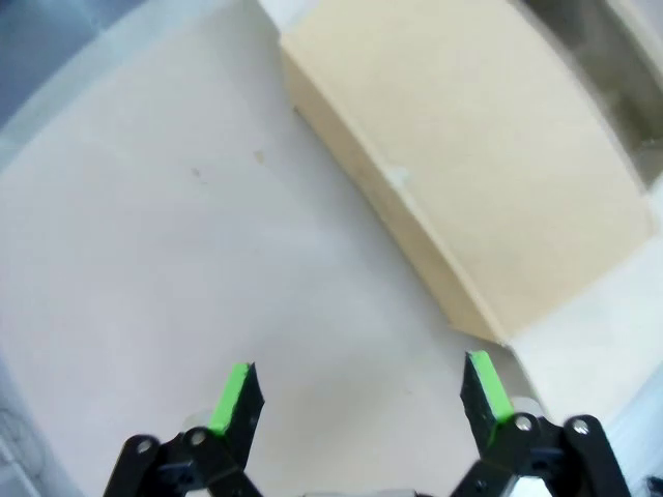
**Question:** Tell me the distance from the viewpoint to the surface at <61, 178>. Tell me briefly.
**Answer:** In this image, the depth of the surface at <61, 178> is roughly 31.7 cm.

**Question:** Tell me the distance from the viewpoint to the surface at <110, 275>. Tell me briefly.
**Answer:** In this image, the depth of the surface at <110, 275> is roughly 31.2 cm.

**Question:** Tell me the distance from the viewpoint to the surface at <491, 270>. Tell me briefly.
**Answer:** In this image, the depth of the surface at <491, 270> is roughly 20.8 cm.

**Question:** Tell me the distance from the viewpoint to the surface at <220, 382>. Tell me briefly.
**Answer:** In this image, the depth of the surface at <220, 382> is roughly 31.0 cm.

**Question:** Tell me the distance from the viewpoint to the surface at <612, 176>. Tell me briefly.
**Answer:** In this image, the depth of the surface at <612, 176> is roughly 16.8 cm.

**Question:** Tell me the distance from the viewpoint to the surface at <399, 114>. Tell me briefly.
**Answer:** In this image, the depth of the surface at <399, 114> is roughly 20.5 cm.

